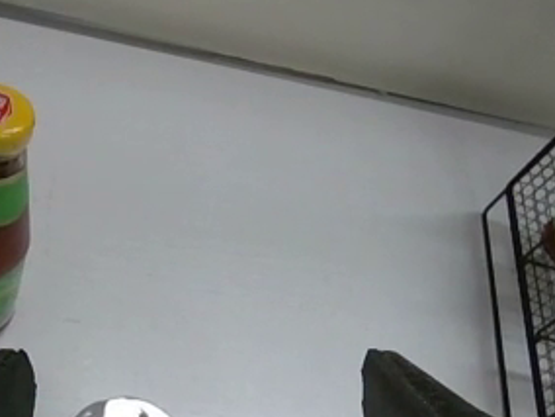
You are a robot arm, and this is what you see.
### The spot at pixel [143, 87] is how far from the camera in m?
Approximately 0.636m.

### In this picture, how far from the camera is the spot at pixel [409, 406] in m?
Approximately 0.113m.

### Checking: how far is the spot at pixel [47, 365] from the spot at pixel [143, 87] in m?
Approximately 0.263m.

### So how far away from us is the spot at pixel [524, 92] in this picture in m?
Approximately 0.810m.

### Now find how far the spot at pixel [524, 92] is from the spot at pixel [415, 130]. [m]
Approximately 0.145m.

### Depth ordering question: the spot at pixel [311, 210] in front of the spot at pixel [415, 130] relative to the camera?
Yes.

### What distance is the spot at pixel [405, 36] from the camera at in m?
Approximately 0.729m.

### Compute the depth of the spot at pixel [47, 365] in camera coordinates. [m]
Approximately 0.465m.

